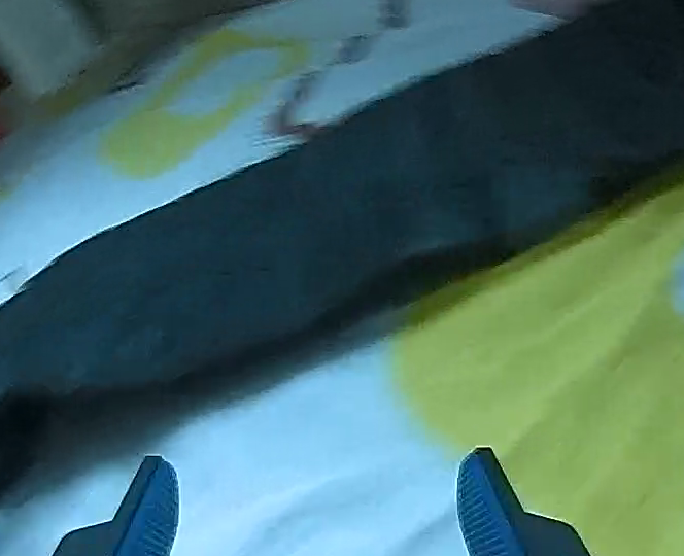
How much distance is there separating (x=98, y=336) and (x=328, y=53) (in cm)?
36.9

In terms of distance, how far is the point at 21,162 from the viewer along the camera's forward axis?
956mm

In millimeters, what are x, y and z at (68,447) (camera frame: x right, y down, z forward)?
(-143, 87, 304)

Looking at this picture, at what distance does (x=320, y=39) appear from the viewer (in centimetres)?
59.1

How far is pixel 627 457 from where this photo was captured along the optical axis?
0.597 feet

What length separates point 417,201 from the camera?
0.281m

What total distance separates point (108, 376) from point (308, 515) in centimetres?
11.1

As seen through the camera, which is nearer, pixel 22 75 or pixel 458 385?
pixel 458 385

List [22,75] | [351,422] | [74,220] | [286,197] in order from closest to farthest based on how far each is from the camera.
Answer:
[351,422], [286,197], [74,220], [22,75]

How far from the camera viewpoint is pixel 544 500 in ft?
0.603

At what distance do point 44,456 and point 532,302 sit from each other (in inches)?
10.07

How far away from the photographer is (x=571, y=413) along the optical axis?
20.5 centimetres

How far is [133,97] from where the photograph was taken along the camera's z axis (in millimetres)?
845

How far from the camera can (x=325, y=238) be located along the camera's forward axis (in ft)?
0.943

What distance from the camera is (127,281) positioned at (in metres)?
0.308

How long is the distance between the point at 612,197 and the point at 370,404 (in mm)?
137

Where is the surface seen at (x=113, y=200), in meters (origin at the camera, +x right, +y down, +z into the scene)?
(-0.214, -0.075, 0.574)

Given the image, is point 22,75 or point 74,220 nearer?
point 74,220

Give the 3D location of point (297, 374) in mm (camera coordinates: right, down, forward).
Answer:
(-20, 43, 281)

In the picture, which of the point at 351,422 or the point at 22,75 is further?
the point at 22,75

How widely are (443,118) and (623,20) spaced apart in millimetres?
120

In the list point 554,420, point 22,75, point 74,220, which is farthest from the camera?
point 22,75

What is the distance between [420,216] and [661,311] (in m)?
0.109
